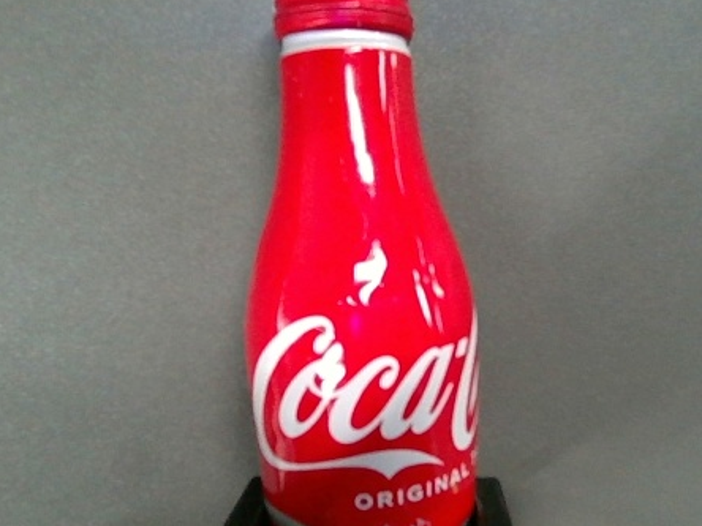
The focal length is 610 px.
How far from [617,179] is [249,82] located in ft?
0.33

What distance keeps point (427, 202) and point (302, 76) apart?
0.106 ft

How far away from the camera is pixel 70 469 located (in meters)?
0.16

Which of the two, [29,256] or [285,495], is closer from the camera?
[285,495]

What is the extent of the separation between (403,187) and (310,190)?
0.056 ft

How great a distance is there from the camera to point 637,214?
16.5 cm

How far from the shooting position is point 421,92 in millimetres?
156

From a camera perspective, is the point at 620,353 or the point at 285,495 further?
the point at 620,353

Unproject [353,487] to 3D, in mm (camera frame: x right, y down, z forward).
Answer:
(1, 41, 110)

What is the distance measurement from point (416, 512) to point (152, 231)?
3.64 inches

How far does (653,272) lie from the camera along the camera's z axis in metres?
0.17

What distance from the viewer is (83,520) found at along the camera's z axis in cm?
16.2

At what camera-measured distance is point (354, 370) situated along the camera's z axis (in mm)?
107

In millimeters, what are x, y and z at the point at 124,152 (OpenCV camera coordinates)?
(-54, -26, 152)

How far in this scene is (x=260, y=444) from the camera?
0.12m

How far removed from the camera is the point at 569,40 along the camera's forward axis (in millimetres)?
158

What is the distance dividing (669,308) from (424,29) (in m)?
0.10

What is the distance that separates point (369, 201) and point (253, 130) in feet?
0.18

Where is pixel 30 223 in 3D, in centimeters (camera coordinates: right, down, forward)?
(-7.6, -0.9, 15.3)

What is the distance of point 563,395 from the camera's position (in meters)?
0.17

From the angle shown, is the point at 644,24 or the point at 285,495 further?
the point at 644,24
